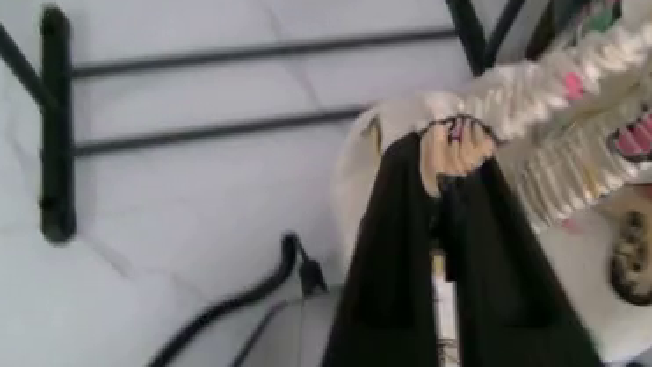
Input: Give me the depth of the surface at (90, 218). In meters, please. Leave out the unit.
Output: 0.870
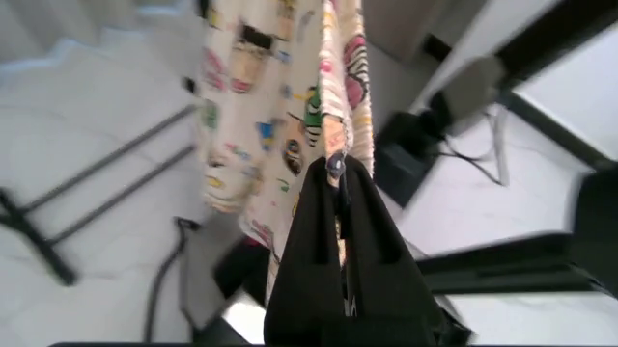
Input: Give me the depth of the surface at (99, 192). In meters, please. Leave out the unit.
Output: 1.032
